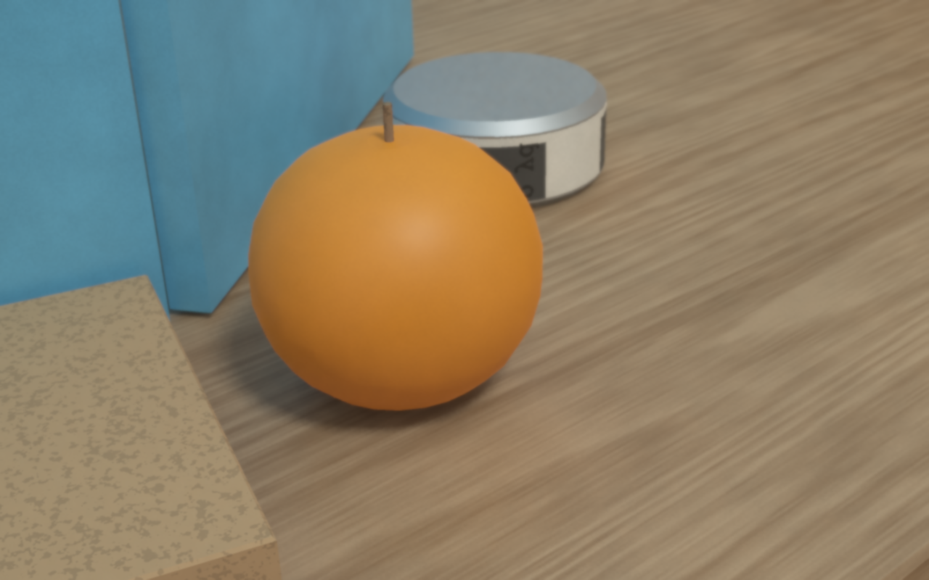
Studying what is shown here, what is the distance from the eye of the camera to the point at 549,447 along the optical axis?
330 mm

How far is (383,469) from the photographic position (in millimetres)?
323

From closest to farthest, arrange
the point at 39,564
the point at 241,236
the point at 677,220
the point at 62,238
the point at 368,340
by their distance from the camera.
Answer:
the point at 39,564, the point at 368,340, the point at 62,238, the point at 241,236, the point at 677,220

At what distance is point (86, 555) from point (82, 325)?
100 mm

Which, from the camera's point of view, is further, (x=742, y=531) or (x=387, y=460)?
(x=387, y=460)

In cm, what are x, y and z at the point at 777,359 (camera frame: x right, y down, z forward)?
(9.2, 2.0, 36.5)

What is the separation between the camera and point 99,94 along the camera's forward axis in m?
0.35

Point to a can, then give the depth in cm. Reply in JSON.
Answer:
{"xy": [513, 115], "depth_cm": 44.5}

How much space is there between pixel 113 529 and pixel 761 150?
0.32 m

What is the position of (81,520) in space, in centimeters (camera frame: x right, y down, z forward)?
(-8.4, 5.1, 27.5)

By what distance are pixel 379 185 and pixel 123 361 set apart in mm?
86

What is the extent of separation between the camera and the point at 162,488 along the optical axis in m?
0.28

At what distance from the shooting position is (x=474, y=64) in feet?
1.62

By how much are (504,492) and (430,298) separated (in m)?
0.05

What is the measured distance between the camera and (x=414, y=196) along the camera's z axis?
0.31 meters

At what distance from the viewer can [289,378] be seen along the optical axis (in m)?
0.36

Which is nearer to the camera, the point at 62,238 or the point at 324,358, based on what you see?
the point at 324,358

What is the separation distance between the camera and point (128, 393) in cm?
31.9
